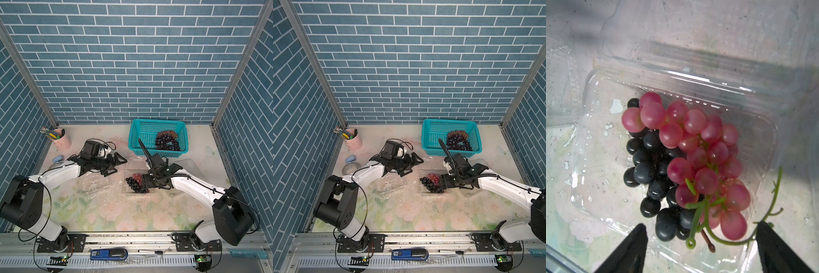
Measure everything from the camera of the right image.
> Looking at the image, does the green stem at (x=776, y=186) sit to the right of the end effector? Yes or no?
yes
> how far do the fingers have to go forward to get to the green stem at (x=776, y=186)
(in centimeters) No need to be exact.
5 centimeters
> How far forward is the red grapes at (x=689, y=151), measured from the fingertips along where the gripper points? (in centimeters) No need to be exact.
5 centimeters
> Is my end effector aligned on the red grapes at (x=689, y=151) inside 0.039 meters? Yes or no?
yes
